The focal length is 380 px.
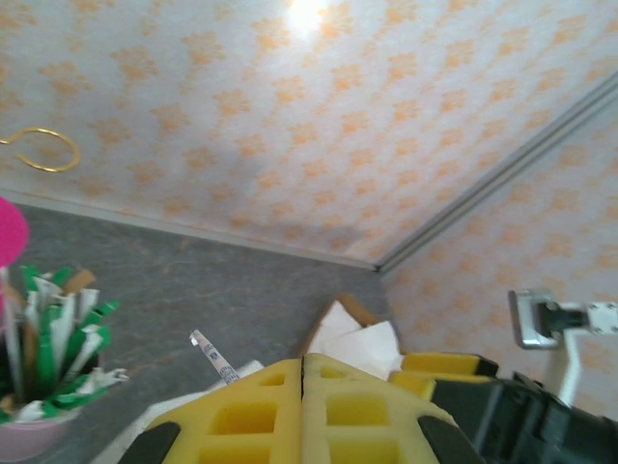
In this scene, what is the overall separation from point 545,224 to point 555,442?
70.8 cm

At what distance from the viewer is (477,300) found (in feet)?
2.920

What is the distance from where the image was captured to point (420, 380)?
9.14 inches

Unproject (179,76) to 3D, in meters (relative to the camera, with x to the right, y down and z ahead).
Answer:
(-0.179, -0.223, 0.539)

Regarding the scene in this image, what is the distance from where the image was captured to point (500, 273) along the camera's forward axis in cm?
85.7

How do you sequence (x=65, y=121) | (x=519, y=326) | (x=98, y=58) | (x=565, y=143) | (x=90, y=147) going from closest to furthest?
(x=519, y=326) → (x=98, y=58) → (x=65, y=121) → (x=90, y=147) → (x=565, y=143)

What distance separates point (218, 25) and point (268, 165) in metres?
0.269

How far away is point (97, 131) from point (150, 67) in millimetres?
142

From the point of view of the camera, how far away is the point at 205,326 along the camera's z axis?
2.173 feet

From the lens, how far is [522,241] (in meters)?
0.830

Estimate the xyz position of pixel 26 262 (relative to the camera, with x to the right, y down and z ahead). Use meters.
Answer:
(-0.409, 0.043, 0.553)

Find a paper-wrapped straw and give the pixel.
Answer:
[214, 356]

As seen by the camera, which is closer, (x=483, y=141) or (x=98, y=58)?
(x=98, y=58)

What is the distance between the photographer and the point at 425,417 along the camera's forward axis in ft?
0.202

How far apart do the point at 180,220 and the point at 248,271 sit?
0.571ft

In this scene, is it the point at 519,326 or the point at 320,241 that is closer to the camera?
the point at 519,326

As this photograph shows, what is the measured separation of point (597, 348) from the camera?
2.254ft

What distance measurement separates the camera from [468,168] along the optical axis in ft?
2.814
